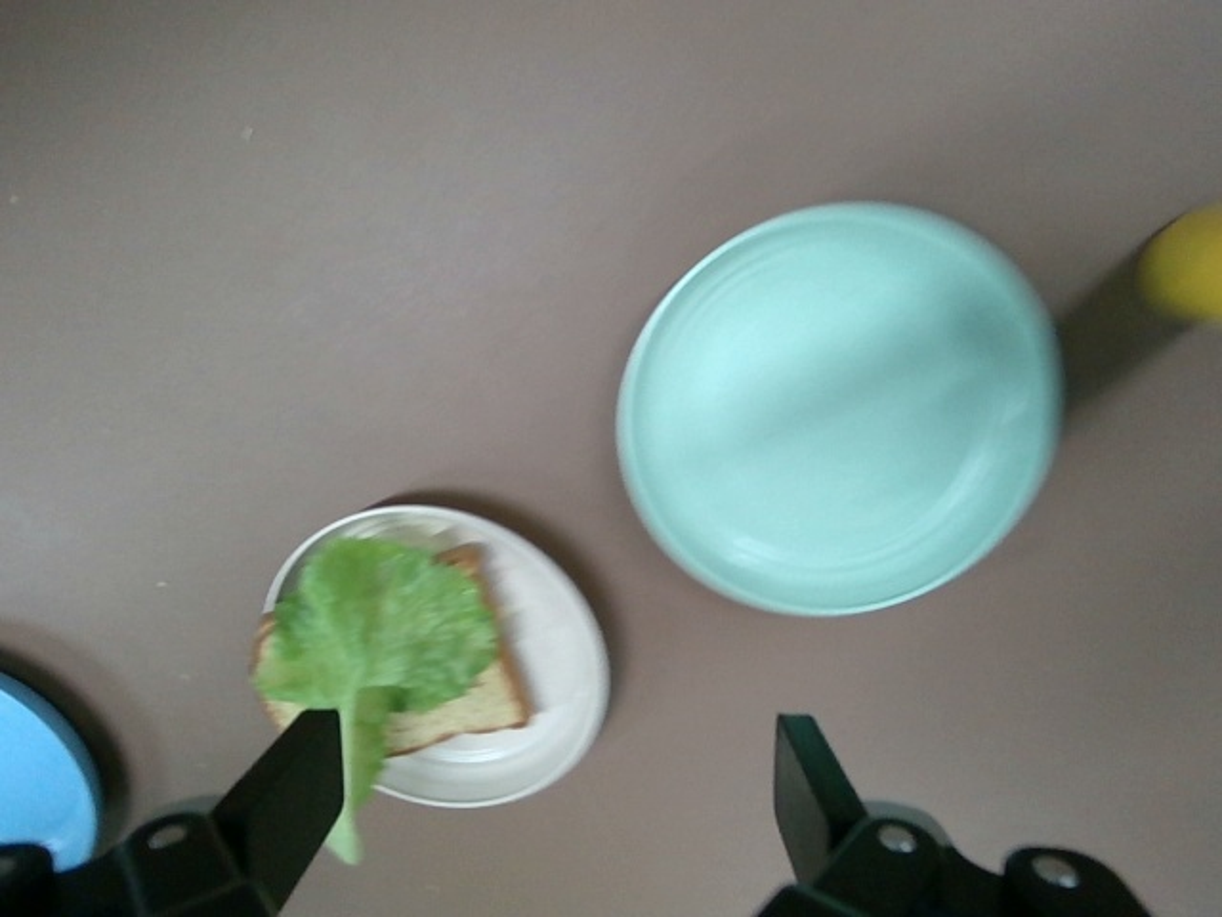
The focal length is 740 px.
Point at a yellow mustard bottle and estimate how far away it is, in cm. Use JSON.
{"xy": [1186, 258], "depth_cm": 30.6}
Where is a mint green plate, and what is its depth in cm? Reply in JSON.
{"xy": [841, 405], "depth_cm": 36.3}
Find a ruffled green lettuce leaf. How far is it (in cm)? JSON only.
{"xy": [377, 621], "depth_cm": 38.7}
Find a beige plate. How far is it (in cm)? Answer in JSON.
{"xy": [564, 675], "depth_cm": 43.1}
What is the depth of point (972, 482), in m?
0.361
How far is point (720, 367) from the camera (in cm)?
36.3
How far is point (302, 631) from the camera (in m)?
0.387
